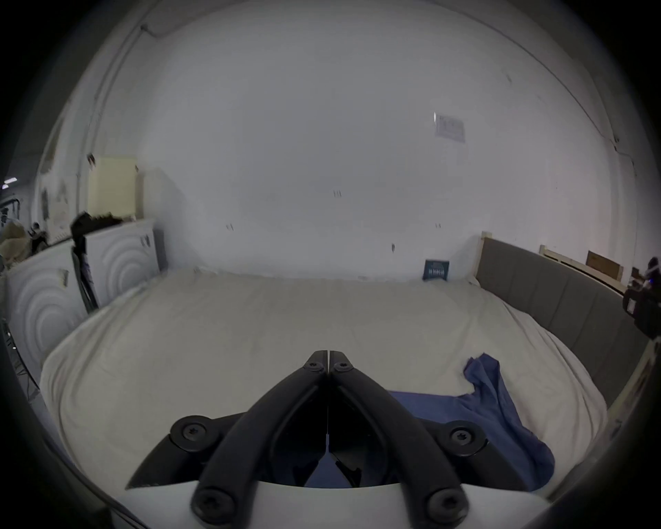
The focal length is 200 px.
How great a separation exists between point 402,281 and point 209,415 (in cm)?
103.6

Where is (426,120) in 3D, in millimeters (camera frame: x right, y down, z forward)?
(563, -851, 857)

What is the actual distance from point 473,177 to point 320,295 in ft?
3.809

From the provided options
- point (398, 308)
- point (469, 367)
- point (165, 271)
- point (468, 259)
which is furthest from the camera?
point (468, 259)

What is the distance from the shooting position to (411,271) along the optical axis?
1.129 metres

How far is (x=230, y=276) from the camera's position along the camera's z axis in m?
0.974

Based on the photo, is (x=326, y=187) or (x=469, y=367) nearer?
(x=469, y=367)

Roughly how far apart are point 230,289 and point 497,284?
1359 millimetres

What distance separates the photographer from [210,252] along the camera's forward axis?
3.718ft

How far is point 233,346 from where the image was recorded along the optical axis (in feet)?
1.573

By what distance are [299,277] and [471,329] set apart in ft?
3.036

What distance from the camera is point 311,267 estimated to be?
3.728 feet

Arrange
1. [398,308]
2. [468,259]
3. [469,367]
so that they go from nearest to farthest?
[469,367] → [398,308] → [468,259]

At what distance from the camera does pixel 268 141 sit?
3.062 feet

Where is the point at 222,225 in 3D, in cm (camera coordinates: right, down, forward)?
(-66.8, -24.6, 108.2)

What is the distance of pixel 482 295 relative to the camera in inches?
32.69

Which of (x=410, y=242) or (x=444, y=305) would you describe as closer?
(x=444, y=305)

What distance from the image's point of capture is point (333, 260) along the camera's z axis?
3.676 feet

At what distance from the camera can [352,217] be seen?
1.050 m

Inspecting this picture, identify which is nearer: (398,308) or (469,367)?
(469,367)

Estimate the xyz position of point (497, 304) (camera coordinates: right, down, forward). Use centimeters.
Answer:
(80.4, 18.8, 71.4)

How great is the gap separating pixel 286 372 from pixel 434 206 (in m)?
1.105

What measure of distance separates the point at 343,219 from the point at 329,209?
9.5 centimetres
